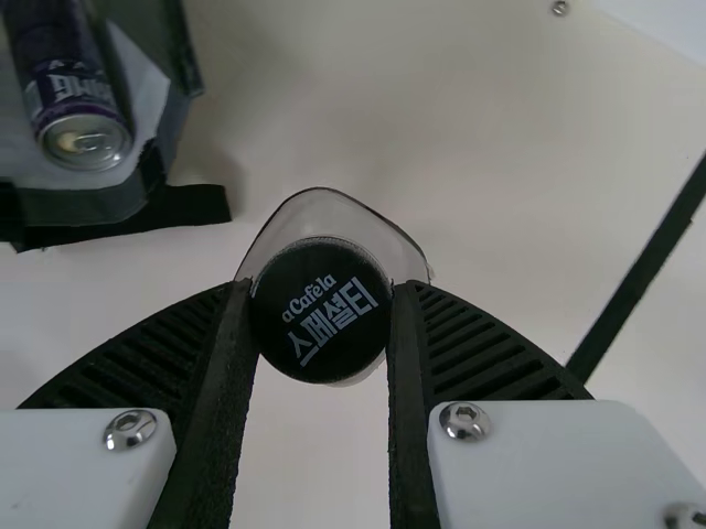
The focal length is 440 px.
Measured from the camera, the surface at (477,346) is 3.5 inches away.
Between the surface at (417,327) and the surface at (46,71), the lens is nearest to the surface at (417,327).
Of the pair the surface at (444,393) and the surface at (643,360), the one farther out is the surface at (643,360).
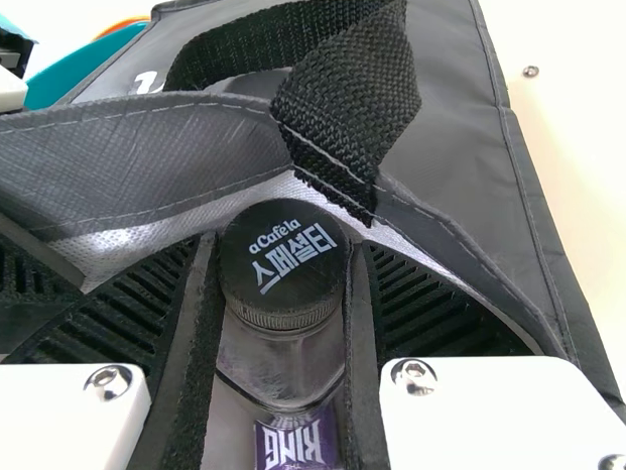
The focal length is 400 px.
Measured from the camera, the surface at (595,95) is 12.5 inches away.
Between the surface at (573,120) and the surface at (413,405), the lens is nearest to the surface at (413,405).
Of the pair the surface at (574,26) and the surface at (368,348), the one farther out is the surface at (574,26).
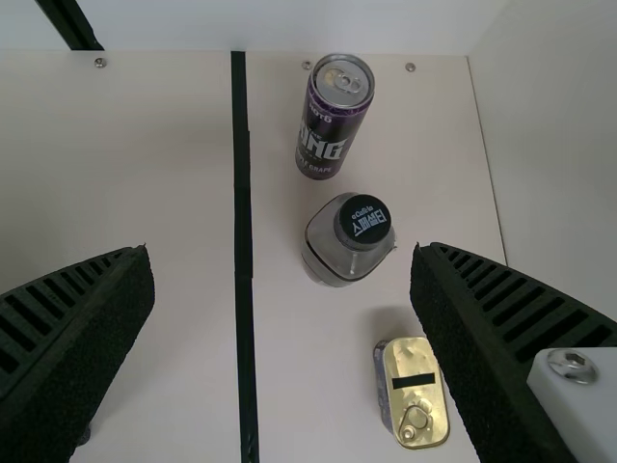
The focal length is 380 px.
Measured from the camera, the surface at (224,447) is 14.6 inches away.
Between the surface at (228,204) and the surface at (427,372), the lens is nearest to the surface at (427,372).
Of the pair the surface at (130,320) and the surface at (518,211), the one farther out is the surface at (518,211).
